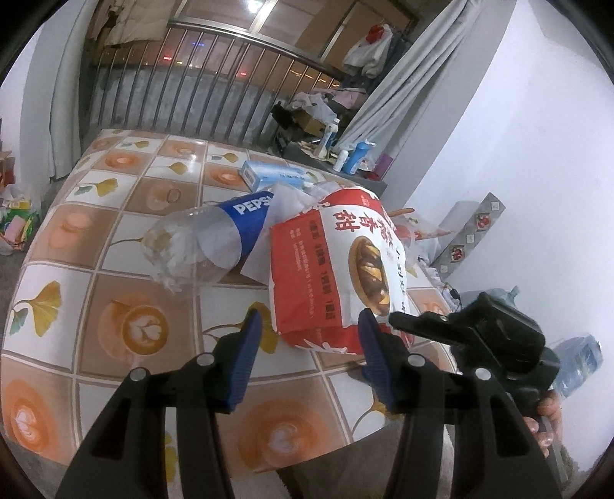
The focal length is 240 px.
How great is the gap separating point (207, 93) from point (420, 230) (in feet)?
7.071

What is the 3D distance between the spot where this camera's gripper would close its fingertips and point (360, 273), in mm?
59

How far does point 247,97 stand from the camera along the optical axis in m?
1.738

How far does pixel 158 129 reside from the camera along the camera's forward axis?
1.552 metres

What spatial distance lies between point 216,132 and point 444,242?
216.2cm

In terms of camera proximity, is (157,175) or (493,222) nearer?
(157,175)

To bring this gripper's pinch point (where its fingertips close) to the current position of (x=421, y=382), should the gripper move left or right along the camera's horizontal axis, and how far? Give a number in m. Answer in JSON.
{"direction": "right", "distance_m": 0.036}

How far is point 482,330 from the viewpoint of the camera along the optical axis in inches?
5.11

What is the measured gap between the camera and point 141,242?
0.194 m

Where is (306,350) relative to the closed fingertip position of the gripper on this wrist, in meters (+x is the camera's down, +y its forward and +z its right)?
(0.046, 0.066, 0.000)

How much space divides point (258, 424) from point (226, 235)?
146 millimetres

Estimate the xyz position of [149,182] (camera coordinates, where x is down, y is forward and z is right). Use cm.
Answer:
(-10.6, 26.5, -22.1)

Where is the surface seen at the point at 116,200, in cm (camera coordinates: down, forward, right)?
(-7.0, 21.1, -23.0)

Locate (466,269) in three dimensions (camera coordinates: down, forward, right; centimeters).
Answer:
(7.9, 140.6, 113.8)

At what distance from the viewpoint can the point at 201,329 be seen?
166 mm

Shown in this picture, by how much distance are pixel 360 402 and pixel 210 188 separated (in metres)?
0.332

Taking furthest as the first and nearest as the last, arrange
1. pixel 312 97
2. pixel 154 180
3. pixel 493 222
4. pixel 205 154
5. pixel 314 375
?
pixel 312 97 → pixel 493 222 → pixel 205 154 → pixel 154 180 → pixel 314 375

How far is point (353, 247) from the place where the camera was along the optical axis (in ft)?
0.572

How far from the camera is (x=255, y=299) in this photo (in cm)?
21.4

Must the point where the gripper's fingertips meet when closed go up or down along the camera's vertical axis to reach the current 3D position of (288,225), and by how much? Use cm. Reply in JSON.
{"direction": "up", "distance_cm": 6.2}

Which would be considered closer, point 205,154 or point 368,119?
point 205,154

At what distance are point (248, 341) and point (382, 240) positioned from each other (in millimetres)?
140

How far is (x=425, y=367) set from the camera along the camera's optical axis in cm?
6.7

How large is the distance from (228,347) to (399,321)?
0.402 feet

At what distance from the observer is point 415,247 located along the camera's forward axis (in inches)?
12.93

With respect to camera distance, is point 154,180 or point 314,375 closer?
point 314,375

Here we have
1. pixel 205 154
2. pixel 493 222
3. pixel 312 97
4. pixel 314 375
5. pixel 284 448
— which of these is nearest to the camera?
pixel 284 448
